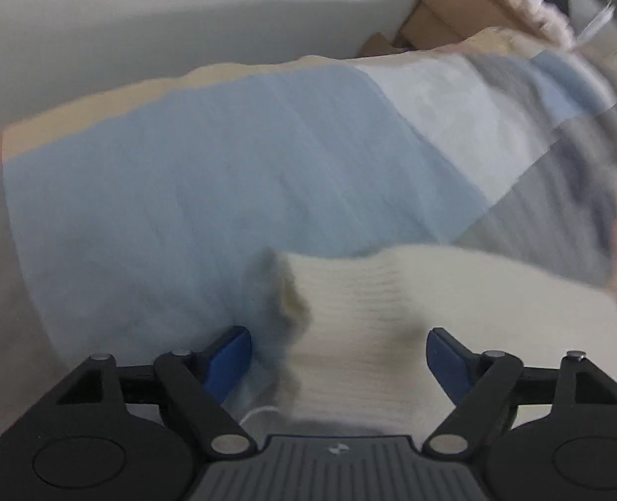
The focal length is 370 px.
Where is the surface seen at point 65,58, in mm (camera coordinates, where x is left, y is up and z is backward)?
(438, 332, -480)

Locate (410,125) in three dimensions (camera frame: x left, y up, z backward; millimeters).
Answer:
(-75, 94, -260)

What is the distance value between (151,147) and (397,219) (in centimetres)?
14.0

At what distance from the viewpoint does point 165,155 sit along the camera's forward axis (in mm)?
169

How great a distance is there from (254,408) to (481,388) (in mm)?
88

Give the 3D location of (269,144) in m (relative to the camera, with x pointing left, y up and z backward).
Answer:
(0.022, 0.057, -0.196)

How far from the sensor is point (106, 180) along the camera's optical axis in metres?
0.151

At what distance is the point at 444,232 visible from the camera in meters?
0.217

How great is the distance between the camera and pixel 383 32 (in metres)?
0.977

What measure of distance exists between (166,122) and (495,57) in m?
0.509

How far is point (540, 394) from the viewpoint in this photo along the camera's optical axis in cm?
8.1

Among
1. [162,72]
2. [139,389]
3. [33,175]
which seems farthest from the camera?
[162,72]

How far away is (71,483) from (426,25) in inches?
47.43

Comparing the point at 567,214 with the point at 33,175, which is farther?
the point at 567,214

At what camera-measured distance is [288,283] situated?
15.7cm

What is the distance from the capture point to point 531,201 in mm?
286

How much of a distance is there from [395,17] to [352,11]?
19.1 cm

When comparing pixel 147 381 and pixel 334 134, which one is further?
pixel 334 134

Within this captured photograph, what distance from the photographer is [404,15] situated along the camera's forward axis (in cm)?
94.2

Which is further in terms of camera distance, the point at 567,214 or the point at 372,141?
the point at 567,214

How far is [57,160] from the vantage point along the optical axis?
14.5 cm

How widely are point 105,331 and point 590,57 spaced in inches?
37.38

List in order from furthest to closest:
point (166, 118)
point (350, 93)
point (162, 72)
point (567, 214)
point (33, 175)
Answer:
point (162, 72), point (567, 214), point (350, 93), point (166, 118), point (33, 175)
